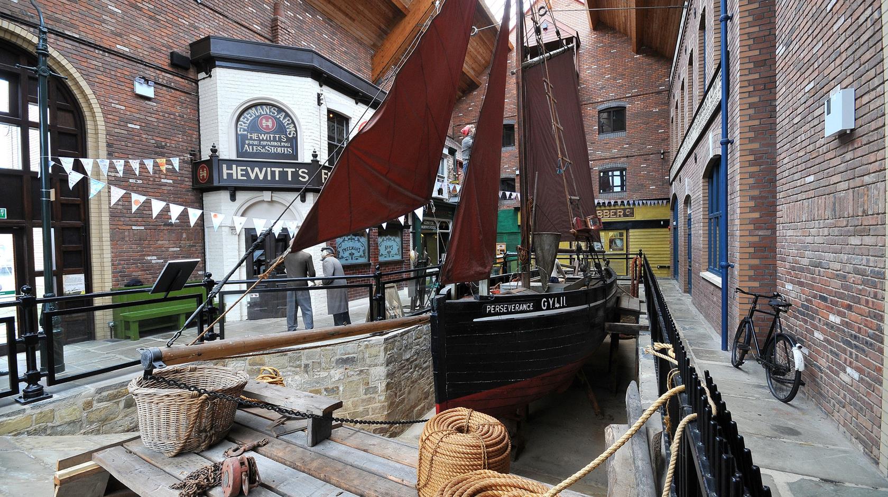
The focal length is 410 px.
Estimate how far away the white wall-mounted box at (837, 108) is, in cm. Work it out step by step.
Edges: (837, 86), (837, 134)
Physical span ≈ 36.3 cm
Span in the image = 134 - 86 = 48 px
Distance from the camera = focal length * physical span / span in the image = 410 * 36.3 / 48 = 310.1 cm
